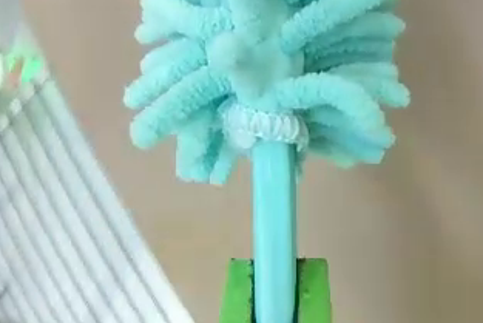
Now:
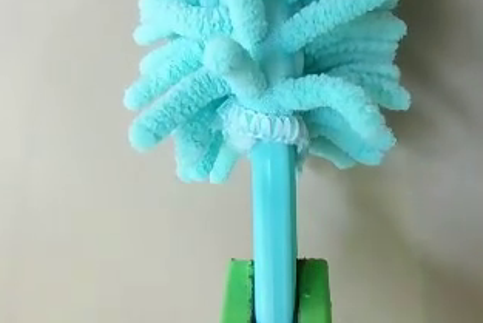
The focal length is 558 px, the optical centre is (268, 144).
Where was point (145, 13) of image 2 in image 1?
moved
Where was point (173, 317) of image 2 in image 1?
out of view
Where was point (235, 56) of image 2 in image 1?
moved
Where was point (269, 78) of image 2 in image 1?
moved
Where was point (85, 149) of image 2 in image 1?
out of view
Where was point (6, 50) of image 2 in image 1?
out of view
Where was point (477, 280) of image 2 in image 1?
out of view
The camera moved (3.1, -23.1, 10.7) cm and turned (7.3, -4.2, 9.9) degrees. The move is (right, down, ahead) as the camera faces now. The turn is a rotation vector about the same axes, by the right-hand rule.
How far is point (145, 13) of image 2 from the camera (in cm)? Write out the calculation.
Same point in image 1: it moved, so can't triangulate
Estimated depth ≈ 12.6 cm
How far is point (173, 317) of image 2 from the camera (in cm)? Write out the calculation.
Same point in image 1: out of view, so can't triangulate
Estimated depth ≈ 24.9 cm
